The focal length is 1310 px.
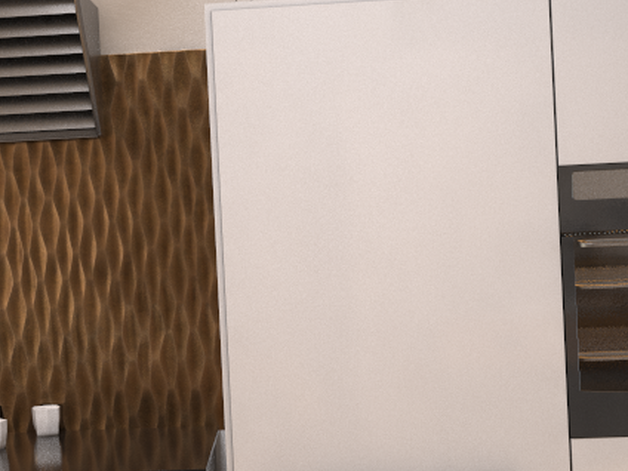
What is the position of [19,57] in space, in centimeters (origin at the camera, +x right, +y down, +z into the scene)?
(-84, -51, 368)

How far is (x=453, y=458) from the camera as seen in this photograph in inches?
116

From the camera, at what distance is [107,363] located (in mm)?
3713

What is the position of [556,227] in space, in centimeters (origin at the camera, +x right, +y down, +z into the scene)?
(53, -2, 294)

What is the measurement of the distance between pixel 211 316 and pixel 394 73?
3.57 ft

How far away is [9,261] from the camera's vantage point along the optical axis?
3.70 metres

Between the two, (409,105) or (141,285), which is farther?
(141,285)

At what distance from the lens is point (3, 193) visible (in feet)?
12.1

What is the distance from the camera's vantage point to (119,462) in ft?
10.5

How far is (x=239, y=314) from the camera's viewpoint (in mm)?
2933

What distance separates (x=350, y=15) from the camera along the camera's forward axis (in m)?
2.92

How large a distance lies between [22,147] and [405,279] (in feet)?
4.34

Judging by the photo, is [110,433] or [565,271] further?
[110,433]

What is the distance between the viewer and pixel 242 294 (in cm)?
293

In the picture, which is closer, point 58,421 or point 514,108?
point 514,108

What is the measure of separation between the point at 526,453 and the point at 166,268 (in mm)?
1225

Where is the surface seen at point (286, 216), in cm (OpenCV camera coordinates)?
(-6, -4, 293)

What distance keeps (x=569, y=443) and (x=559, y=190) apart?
1.84ft

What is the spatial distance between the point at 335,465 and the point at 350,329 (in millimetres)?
305

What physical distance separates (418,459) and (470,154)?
26.9 inches

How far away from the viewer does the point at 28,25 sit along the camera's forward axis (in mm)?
3407
